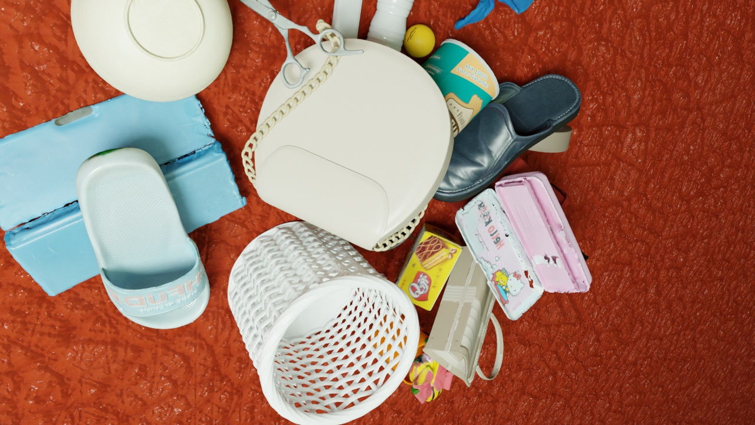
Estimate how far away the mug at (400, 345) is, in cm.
84.3
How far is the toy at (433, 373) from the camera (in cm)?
80.0
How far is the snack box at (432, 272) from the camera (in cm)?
80.4
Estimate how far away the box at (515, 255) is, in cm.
74.7
